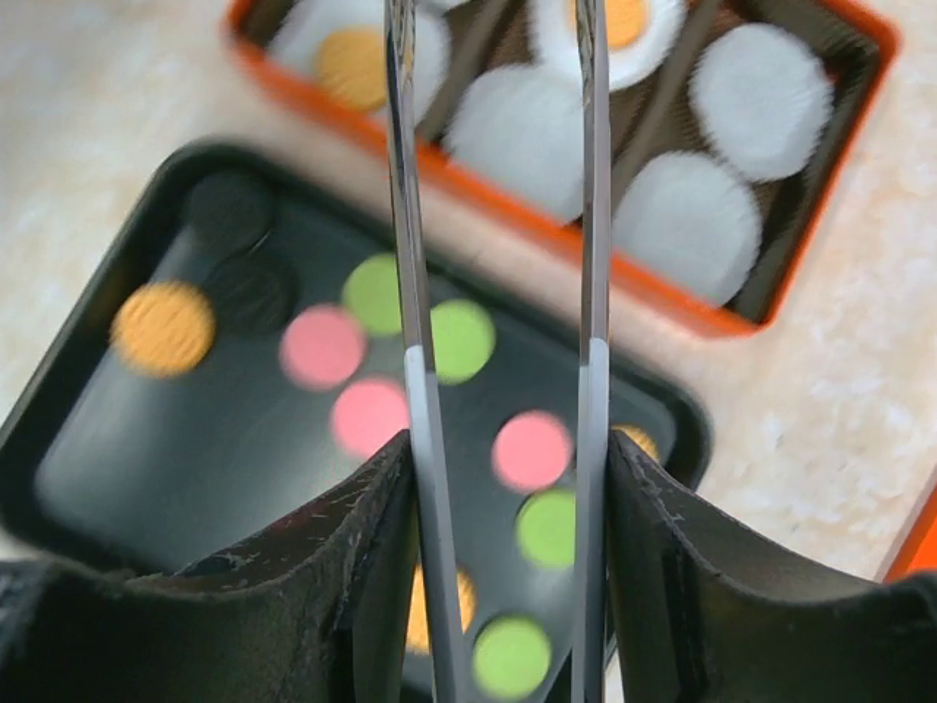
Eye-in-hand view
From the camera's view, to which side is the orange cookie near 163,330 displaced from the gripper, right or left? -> left
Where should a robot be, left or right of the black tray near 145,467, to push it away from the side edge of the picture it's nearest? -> left
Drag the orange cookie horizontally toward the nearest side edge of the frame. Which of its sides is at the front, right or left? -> left
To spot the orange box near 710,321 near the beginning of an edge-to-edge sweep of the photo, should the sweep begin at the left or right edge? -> right
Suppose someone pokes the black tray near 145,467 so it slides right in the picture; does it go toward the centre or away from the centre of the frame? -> toward the centre
